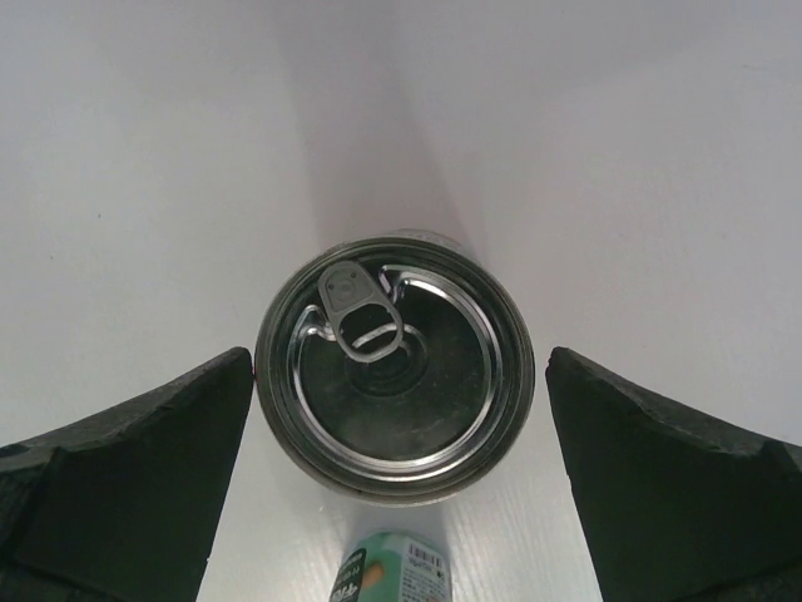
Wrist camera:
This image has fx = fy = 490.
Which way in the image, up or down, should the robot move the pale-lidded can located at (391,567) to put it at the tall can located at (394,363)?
Up
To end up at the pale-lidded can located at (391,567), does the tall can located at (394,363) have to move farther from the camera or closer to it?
Farther
